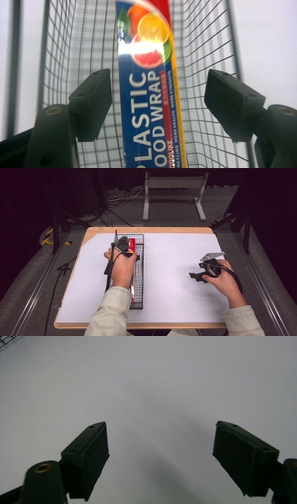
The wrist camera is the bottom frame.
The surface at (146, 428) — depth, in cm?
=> 16.2 cm
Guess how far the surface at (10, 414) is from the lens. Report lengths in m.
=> 0.164 m
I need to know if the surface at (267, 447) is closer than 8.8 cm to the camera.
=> yes
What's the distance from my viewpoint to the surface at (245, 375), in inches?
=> 7.6 in
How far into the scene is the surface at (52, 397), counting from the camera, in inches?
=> 6.8 in
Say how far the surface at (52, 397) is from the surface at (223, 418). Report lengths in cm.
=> 19.5 cm
